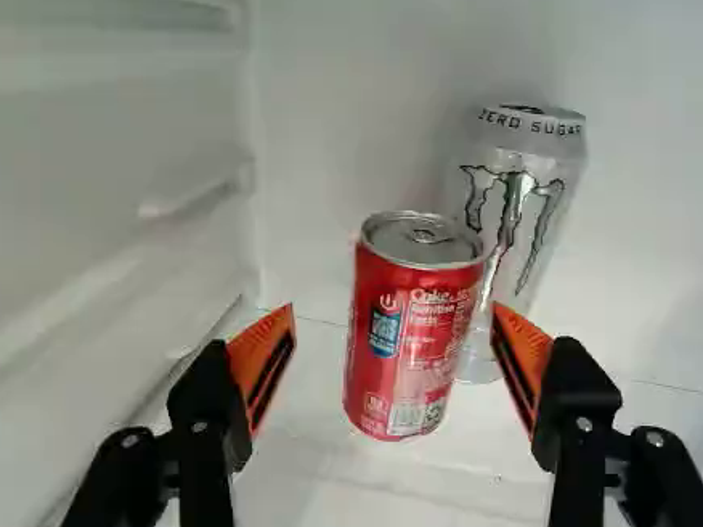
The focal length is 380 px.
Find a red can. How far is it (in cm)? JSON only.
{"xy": [418, 261], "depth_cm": 14.6}
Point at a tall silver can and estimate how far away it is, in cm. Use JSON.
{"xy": [519, 164], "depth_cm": 15.9}
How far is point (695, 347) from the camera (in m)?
0.26
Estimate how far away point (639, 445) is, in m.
0.11
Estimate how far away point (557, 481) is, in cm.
10.1
